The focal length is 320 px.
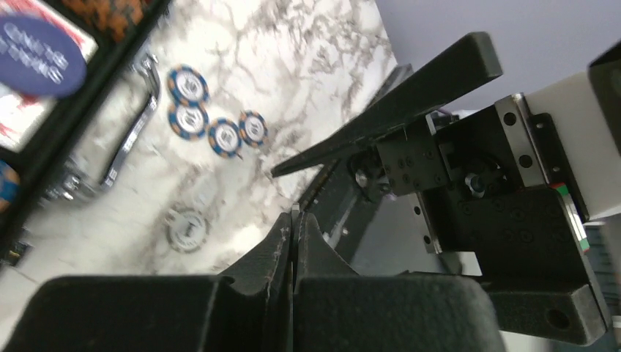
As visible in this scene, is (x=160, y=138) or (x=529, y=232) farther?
(x=160, y=138)

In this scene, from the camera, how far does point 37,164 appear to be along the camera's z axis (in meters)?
0.181

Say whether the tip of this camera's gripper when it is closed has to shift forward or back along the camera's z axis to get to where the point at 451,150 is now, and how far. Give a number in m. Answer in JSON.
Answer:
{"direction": "forward", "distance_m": 0.027}

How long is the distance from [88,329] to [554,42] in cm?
81.1

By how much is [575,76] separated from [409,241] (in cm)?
56.1

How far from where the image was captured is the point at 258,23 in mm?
384

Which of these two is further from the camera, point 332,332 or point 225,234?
point 225,234

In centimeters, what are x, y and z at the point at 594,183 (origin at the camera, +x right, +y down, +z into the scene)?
(11.6, 0.2, 13.0)

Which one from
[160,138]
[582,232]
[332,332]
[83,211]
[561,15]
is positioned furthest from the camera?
[561,15]

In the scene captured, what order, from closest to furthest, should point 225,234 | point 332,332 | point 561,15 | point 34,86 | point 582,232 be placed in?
1. point 332,332
2. point 582,232
3. point 34,86
4. point 225,234
5. point 561,15

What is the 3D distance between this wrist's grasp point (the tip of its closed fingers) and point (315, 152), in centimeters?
4.3

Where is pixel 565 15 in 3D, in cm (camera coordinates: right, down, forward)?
(46.5, -30.3, 57.8)

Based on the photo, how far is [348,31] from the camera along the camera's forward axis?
554 millimetres

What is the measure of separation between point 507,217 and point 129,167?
0.262 metres

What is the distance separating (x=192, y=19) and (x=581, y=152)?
329 millimetres

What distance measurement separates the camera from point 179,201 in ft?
0.925

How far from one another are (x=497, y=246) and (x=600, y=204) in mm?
45

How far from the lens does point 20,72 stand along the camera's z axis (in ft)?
0.586

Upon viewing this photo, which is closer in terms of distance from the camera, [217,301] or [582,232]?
[217,301]

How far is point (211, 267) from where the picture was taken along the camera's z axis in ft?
0.985

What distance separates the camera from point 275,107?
0.392 metres

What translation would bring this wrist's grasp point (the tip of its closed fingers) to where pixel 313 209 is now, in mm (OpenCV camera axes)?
(8, 21, 275)

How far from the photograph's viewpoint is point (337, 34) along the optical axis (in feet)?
1.717

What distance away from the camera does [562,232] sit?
0.130m

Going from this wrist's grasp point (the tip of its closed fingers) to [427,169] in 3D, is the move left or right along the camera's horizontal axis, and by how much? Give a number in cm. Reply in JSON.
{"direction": "right", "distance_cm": 7.3}

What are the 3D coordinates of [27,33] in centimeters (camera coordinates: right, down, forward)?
(-16.7, -8.5, 18.3)

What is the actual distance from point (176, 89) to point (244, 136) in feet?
0.276
